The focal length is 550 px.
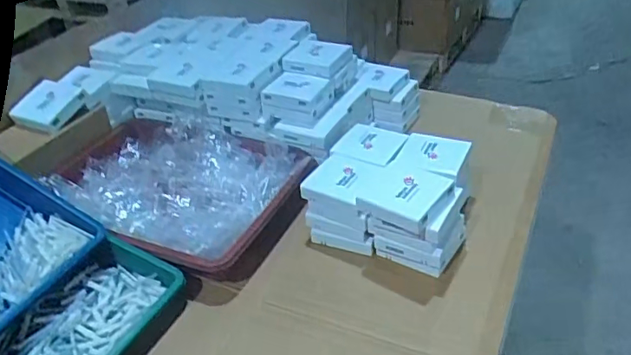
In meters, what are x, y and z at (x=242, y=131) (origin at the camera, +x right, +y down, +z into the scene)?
(-0.110, -0.070, 0.825)

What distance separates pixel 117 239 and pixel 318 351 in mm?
276

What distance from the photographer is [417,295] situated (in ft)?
2.11

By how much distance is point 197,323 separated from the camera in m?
0.60

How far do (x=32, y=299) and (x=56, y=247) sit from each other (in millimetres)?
65

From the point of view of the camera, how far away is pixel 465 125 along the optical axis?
93.7 cm

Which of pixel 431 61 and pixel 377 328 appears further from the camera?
pixel 431 61

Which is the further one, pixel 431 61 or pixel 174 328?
pixel 431 61

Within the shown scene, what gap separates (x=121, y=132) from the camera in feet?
2.87

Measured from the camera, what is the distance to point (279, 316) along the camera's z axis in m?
0.62

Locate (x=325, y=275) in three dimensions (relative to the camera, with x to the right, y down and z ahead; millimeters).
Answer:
(12, 120, 672)

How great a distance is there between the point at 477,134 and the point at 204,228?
500 mm

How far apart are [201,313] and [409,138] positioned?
34.7 centimetres

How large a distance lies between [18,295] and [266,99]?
403mm

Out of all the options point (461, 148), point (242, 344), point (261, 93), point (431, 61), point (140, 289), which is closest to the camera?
point (242, 344)

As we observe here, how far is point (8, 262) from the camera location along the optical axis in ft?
2.01

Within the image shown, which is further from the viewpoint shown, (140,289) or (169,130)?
(169,130)

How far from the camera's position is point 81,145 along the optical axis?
2.700ft

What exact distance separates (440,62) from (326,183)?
6.318 feet

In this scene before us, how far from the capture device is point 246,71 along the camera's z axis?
0.80m

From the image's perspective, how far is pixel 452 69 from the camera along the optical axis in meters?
2.53

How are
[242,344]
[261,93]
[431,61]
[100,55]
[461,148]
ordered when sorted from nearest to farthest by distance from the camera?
[242,344], [461,148], [261,93], [100,55], [431,61]

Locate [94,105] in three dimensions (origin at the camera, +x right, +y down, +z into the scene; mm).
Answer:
(-337, -111, 840)
